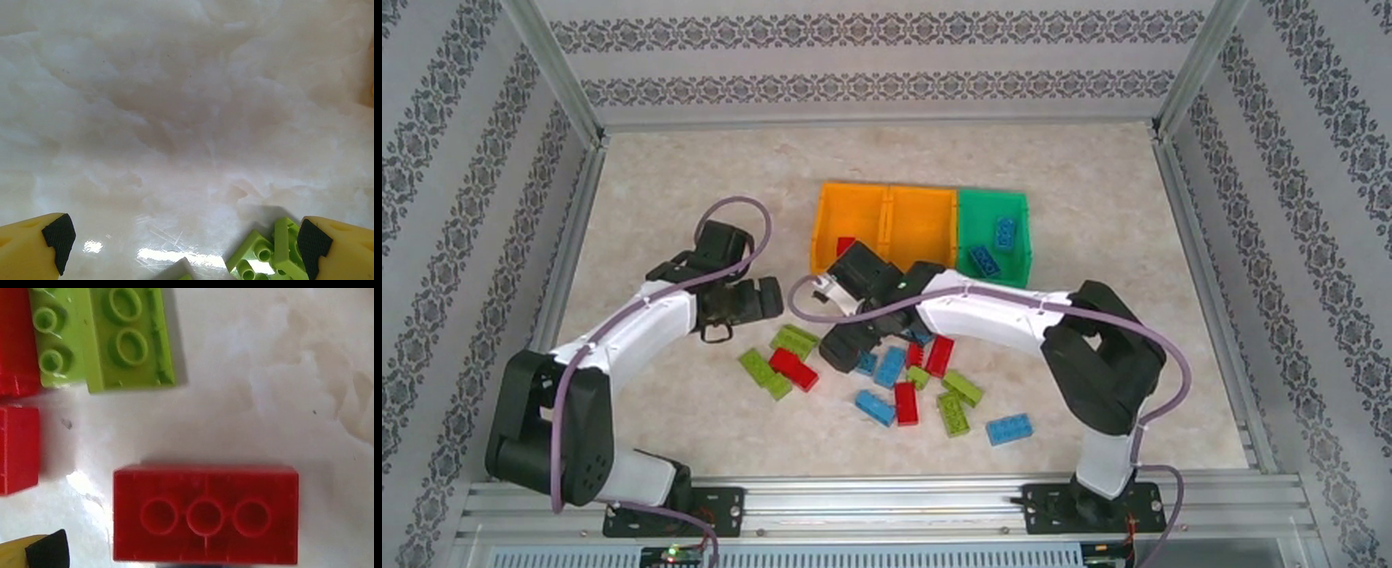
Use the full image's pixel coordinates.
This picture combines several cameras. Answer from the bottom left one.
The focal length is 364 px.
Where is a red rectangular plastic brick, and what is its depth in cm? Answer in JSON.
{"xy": [206, 514], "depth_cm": 12.3}
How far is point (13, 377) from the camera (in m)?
0.126
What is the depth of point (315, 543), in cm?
14.5
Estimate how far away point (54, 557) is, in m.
0.088
